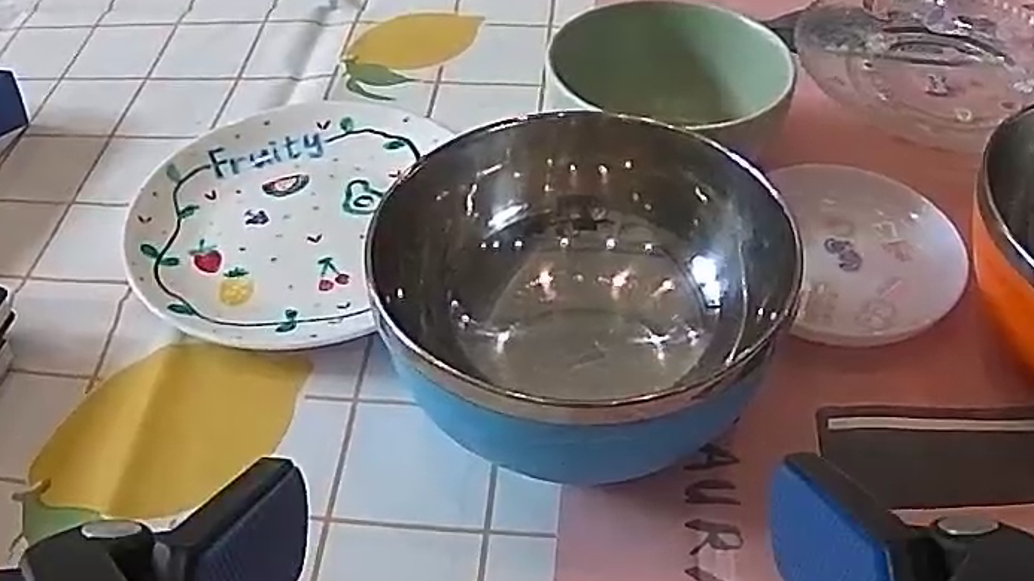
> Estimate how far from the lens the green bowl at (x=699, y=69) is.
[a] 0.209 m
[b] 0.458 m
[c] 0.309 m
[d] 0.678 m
b
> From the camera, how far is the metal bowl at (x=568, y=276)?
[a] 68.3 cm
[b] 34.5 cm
b
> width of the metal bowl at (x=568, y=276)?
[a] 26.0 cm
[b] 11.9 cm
b
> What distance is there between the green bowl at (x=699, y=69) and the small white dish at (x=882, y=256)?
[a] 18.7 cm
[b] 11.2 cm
b
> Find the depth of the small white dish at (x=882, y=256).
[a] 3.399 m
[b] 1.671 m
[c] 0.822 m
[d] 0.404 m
d
